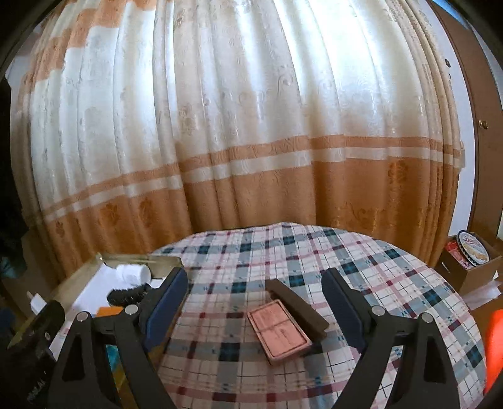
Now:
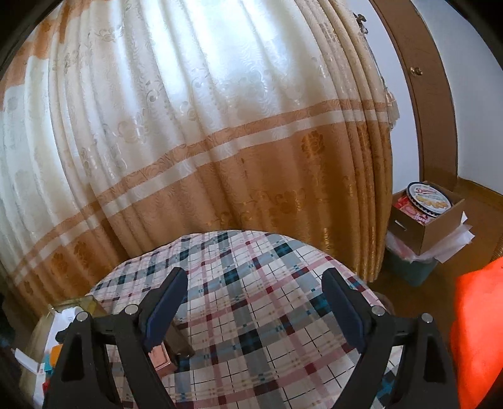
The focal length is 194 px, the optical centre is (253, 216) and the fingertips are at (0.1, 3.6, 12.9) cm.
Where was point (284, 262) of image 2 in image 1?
[397, 263]
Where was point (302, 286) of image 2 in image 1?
[415, 283]
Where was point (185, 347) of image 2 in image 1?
[327, 326]
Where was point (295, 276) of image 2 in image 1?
[408, 275]
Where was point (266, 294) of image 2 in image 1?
[387, 286]
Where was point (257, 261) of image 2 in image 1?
[372, 258]
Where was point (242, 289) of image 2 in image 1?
[364, 280]
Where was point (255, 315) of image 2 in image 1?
[382, 302]
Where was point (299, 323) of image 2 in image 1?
[418, 309]
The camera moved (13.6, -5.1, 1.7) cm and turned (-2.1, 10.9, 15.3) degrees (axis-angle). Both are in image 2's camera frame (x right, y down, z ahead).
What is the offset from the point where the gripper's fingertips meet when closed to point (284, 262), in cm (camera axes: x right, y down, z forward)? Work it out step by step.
Same point in image 1: (397, 263)
Lens distortion: too large to triangulate
Estimated depth ≈ 24.4 cm
Right of the camera ≈ 4.1 cm
Down from the camera ≈ 5.9 cm
Offset = (right, down, depth) - fingertips = (4.1, 5.9, 24.4) - (0.1, 3.6, 12.9) = (4.0, 2.3, 11.5) cm
Between the fingers? no
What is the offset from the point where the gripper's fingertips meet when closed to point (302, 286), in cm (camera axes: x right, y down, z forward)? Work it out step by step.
Same point in image 1: (415, 283)
Lens distortion: too large to triangulate
Estimated depth ≈ 19.8 cm
Right of the camera ≈ 5.4 cm
Down from the camera ≈ 7.7 cm
Offset = (right, down, depth) - fingertips = (5.4, 7.7, 19.8) - (0.1, 3.6, 12.9) = (5.3, 4.1, 6.9) cm
Between the fingers? no
